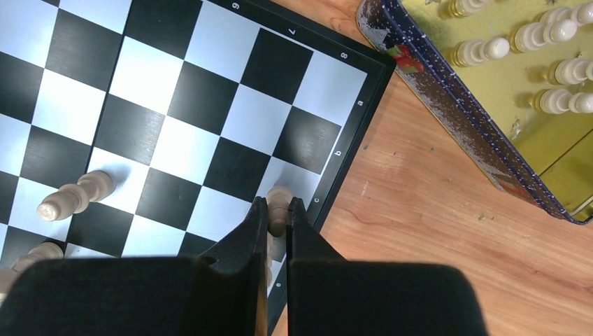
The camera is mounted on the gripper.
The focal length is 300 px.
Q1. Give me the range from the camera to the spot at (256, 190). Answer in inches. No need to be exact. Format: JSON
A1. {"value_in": 7}

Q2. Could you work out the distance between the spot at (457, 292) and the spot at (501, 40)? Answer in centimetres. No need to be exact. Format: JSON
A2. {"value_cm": 17}

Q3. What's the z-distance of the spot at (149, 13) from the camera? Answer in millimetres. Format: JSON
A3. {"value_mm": 154}

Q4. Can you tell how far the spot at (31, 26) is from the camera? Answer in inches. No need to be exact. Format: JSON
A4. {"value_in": 6}

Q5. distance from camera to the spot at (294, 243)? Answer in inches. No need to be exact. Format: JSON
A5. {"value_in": 3}

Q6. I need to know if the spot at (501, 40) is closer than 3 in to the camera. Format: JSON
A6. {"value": false}

